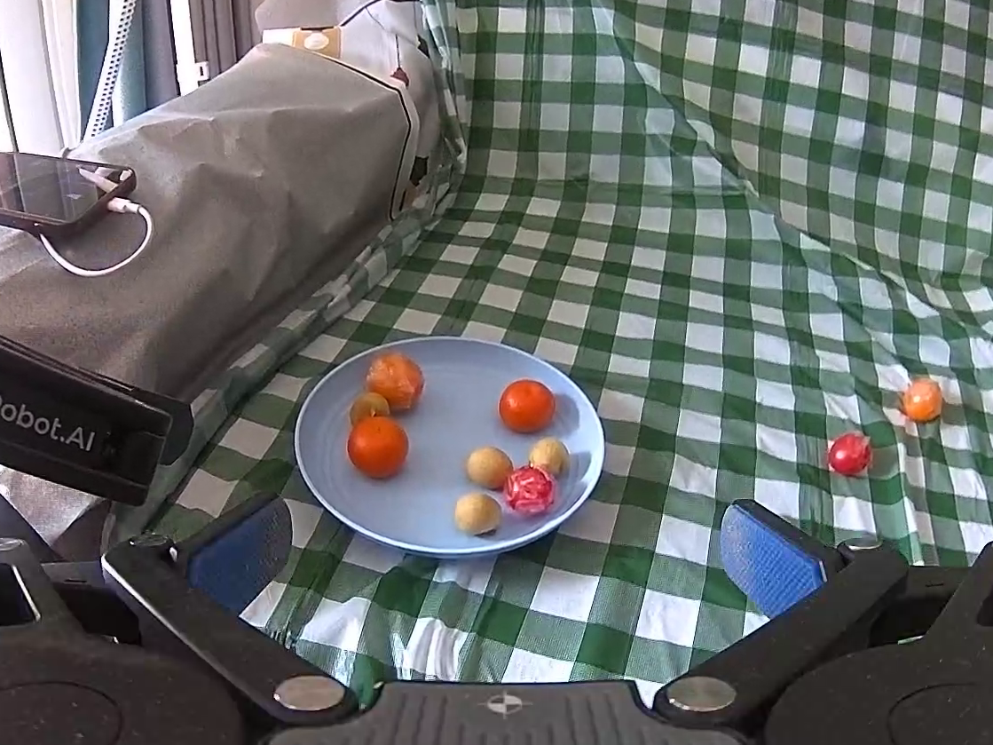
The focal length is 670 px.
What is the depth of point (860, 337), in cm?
57.1
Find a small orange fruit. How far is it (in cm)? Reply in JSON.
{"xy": [922, 400], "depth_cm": 48.0}
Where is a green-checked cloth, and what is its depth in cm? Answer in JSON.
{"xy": [824, 177], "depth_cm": 67.1}
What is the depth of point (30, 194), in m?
0.350
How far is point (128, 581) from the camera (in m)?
0.072
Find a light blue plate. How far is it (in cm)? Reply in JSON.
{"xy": [327, 460], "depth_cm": 40.6}
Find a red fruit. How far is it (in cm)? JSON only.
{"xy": [849, 452], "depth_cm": 43.4}
